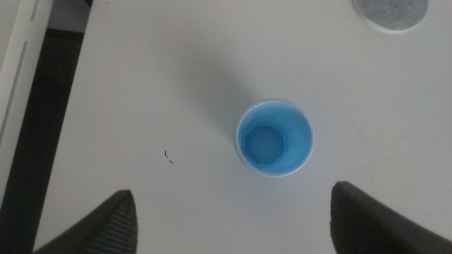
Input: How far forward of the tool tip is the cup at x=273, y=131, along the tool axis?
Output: 23.0 cm.
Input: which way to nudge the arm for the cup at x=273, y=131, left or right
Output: Right.
